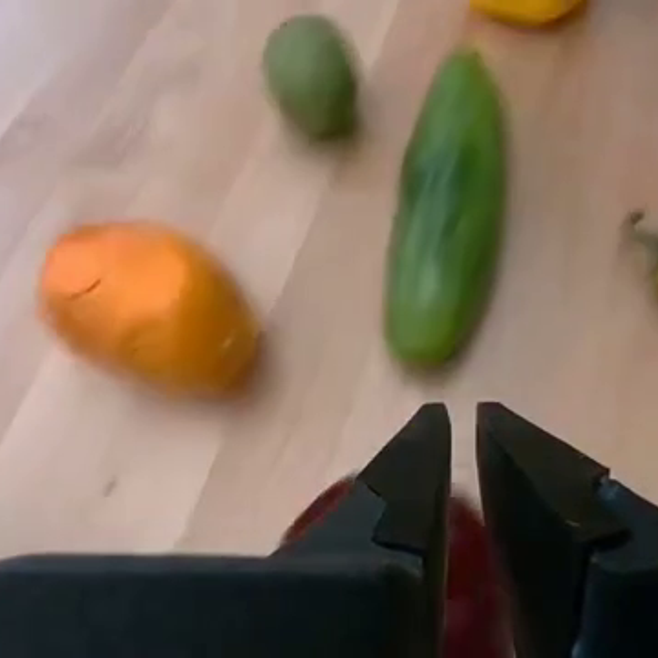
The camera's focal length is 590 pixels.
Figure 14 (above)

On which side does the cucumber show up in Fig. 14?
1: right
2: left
1: right
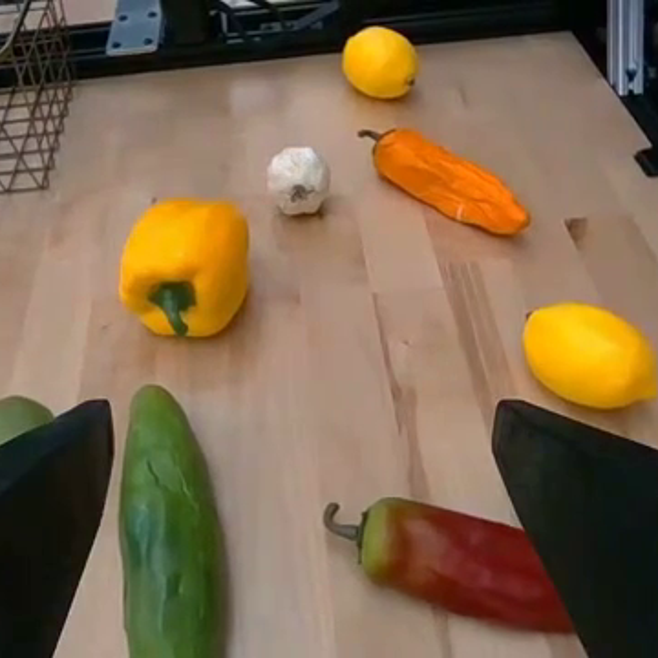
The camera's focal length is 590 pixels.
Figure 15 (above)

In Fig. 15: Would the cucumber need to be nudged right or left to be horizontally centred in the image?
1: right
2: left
1: right
